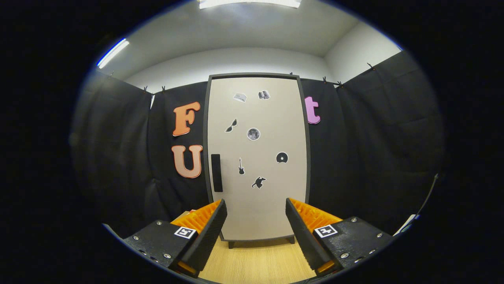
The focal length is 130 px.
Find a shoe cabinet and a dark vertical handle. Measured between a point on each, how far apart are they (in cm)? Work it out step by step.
Shoe cabinet: at (256, 157), depth: about 41.0 cm
Dark vertical handle: at (216, 172), depth: about 38.0 cm
Offset in the image plane: about 13.4 cm
Depth offset = 41.0 - 38.0 = 3.0 cm
Straight-line distance = sqrt(offset in the image plane^2 + depth offset^2) = sqrt(13.4^2 + 3.0^2) = 13.7 cm
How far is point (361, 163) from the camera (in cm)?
78.6
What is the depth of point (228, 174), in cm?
40.2
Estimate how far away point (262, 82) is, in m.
0.42
